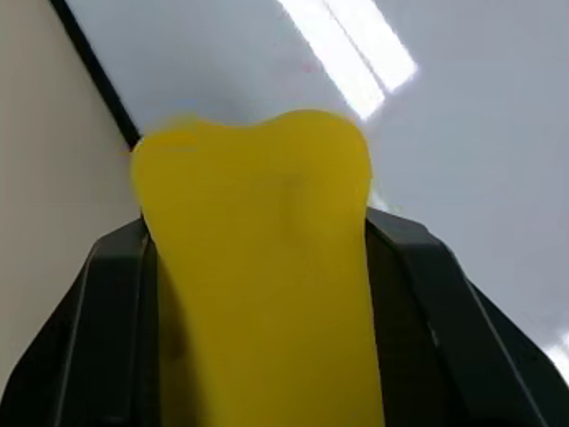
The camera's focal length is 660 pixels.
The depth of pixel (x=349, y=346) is 0.085 meters.
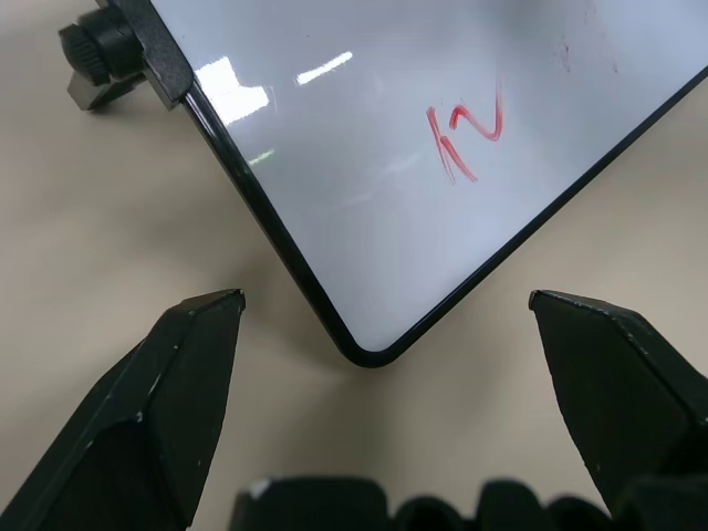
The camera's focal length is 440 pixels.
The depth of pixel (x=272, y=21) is 0.098 meters.
